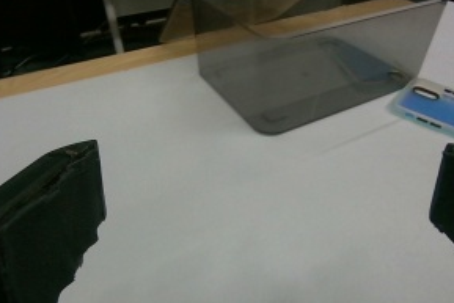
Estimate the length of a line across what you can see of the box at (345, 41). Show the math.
True size ≈ 26.1 cm
Endpoints: (198, 65), (436, 27)
Size in pixels = sqrt((436 - 198)^2 + (65 - 27)^2) = 241 px
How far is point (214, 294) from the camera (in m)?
0.213
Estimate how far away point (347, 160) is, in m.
0.305
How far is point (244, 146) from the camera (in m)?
0.321
